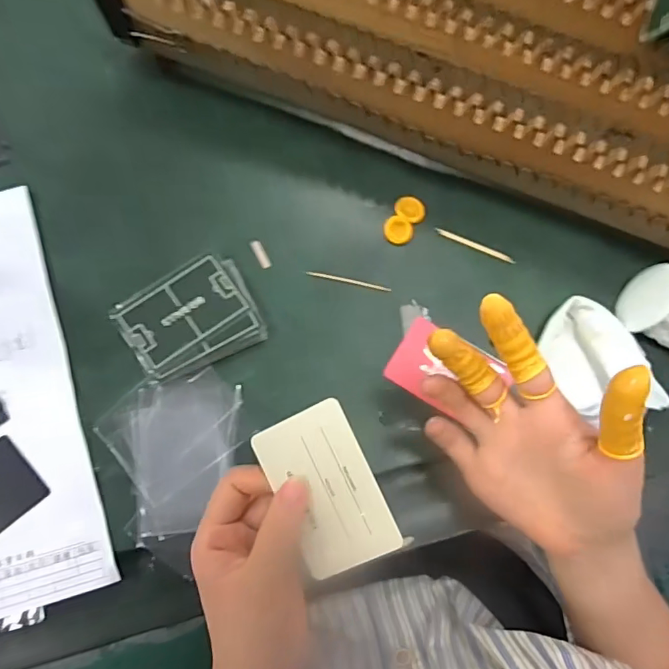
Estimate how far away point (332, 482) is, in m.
0.258
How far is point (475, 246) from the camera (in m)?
0.385
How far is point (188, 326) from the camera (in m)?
0.356
